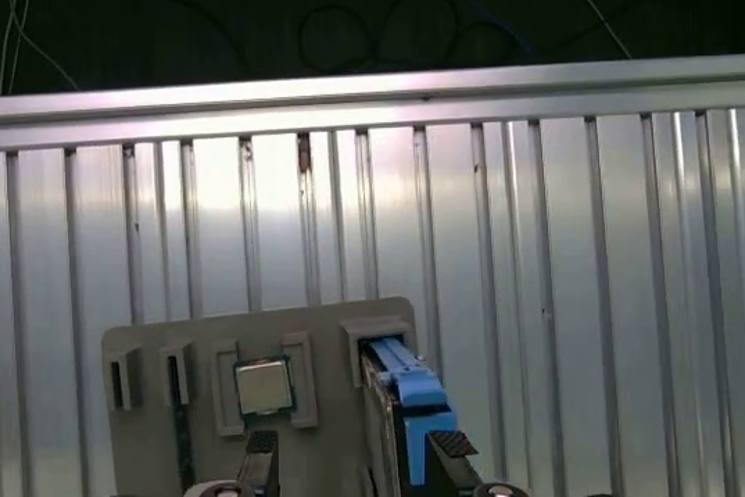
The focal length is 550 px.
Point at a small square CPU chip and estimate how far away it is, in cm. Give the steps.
Pixel: (262, 386)
Opposite edges: (260, 360), (268, 413)
Size in pixels = √((268 - 260)² + (413 - 360)²) = 54 px
Physical size ≈ 3.4 cm
Distance = focal length × physical size / size in pixels = 550 × 3.4 / 54 = 34.6 cm
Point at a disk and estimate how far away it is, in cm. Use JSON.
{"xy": [403, 401], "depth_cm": 20.9}
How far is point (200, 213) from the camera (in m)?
0.37
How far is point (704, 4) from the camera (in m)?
1.25
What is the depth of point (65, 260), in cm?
37.2
